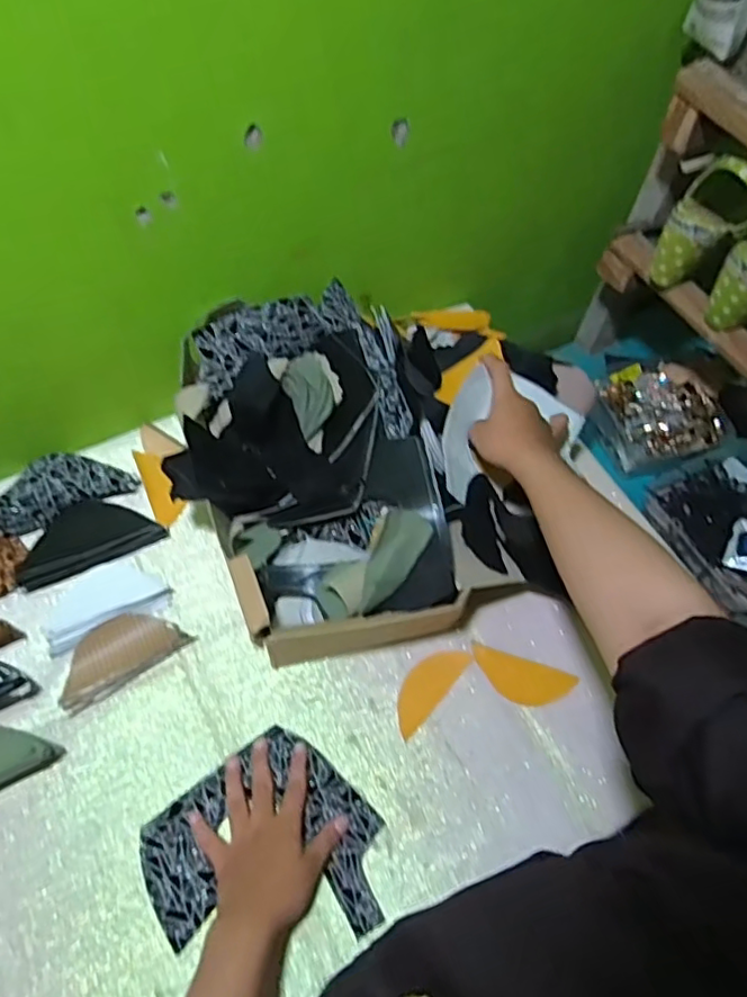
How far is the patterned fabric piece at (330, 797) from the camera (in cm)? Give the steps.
Edges: (140, 829), (382, 829)
True size ≈ 20.4 cm
Size in the image = 382 - 140 = 242 px
Focal length ≈ 670 px
Distance = focal length · true size / size in the image = 670 · 20.4 / 242 = 56.5 cm
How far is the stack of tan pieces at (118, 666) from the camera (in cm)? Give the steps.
Edges: (59, 703), (178, 626)
True size ≈ 13.7 cm
Size in the image = √((178 - 59)² + (703 - 626)²) = 142 px
Distance = focal length · true size / size in the image = 670 · 13.7 / 142 = 64.6 cm
